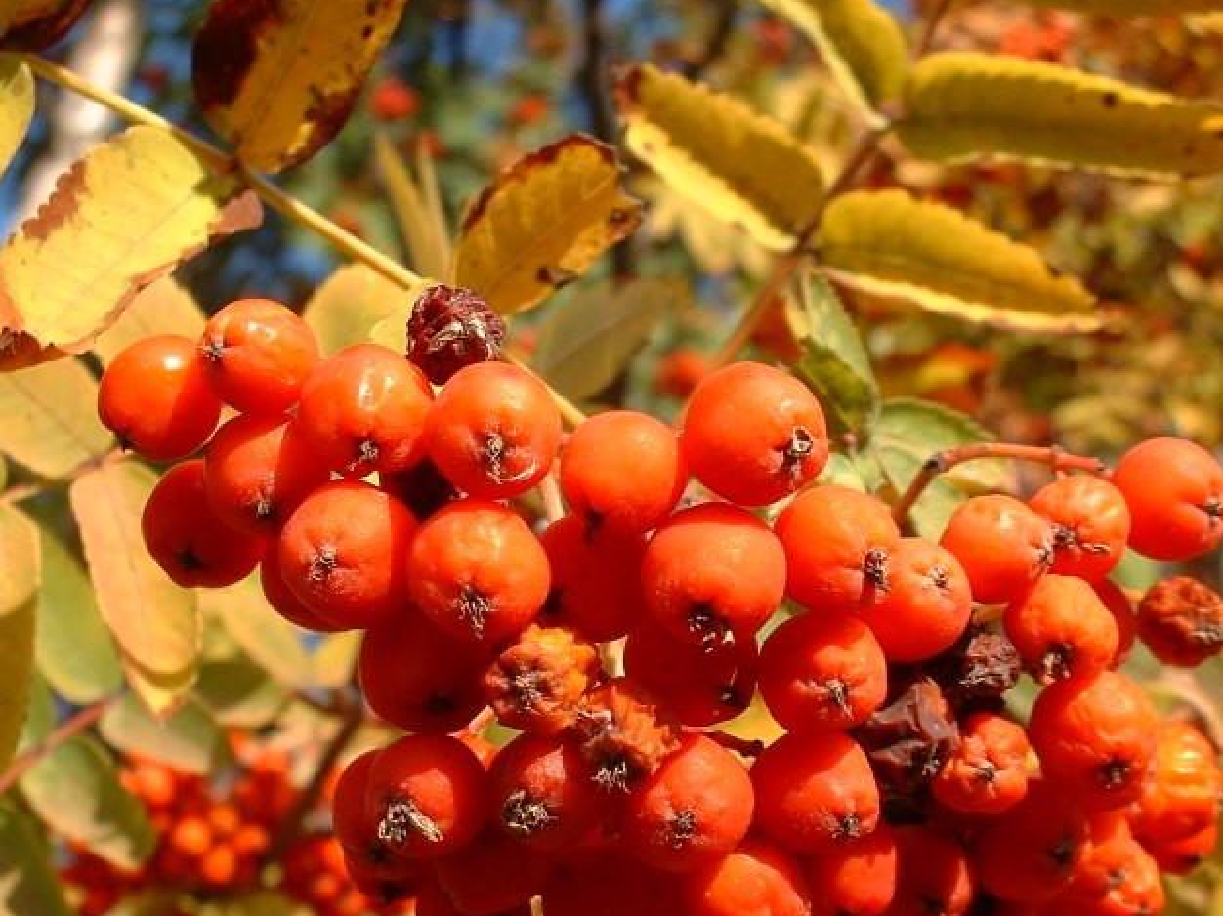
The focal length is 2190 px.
the yellow-green leaf near (x=1061, y=118) depth from viewpoint = 18.5 cm
the orange-tinged leaf near (x=94, y=249) depth = 15.1 cm
distance camera to the berry stem near (x=989, y=452) = 15.7 cm
farther from viewpoint the spot at (x=1077, y=108) vs the spot at (x=798, y=573) = the spot at (x=1077, y=108)
the dark dried fruit near (x=452, y=333) observed depth = 13.9 cm
distance camera to the spot at (x=671, y=129) = 19.2 cm
